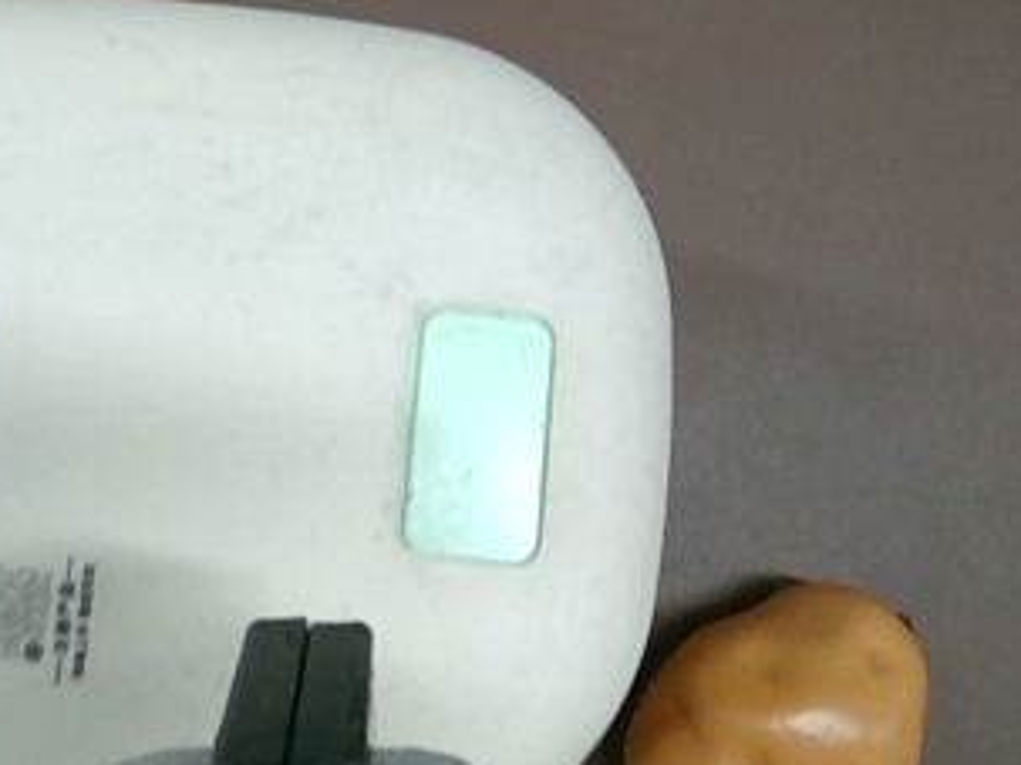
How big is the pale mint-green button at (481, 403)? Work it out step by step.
Actual size ~ 4.5 cm
Edges: (469, 557), (488, 315)
Size in the image = sqrt((488 - 469)**2 + (557 - 315)**2) = 243 px
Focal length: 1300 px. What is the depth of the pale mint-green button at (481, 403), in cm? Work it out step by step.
Depth = focal length * actual size / size in the image = 1300 * 4.5 / 243 = 24.1 cm
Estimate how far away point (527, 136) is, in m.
0.26
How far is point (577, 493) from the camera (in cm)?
24.3
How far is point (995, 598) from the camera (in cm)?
41.3
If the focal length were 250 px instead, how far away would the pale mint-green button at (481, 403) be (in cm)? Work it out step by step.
Depth = focal length * actual size / size in the image = 250 * 4.5 / 243 = 4.6 cm
